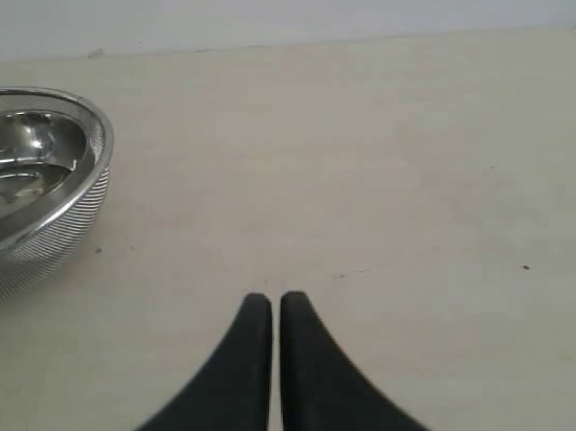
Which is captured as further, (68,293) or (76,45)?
(76,45)

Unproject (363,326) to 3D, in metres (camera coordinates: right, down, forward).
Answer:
(0.044, 0.064, 0.303)

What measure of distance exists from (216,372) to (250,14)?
60.9cm

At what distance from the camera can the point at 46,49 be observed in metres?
0.65

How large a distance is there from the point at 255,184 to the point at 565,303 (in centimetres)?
23.0

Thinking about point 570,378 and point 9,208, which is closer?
point 570,378

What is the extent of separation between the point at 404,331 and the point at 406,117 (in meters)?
0.26

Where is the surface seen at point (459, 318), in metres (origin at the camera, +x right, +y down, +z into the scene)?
(0.099, 0.060, 0.306)

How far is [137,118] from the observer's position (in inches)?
20.31

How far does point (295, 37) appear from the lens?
0.65m

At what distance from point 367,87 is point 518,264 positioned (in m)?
0.28

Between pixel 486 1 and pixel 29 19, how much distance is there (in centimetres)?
55.9

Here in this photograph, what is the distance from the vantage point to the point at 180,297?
32.6cm

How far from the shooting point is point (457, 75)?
56.3 centimetres

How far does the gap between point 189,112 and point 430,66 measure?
0.28m

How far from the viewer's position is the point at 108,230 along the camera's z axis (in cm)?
38.0

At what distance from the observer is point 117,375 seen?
28.5 cm

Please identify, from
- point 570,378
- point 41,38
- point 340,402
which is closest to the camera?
point 340,402

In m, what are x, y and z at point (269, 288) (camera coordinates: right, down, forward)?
(-0.012, 0.046, 0.329)

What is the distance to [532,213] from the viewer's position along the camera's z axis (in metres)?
0.38

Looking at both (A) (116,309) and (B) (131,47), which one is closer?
(A) (116,309)

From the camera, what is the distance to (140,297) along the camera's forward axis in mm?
327

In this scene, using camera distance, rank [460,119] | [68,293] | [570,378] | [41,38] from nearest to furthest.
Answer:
[570,378] < [68,293] < [460,119] < [41,38]
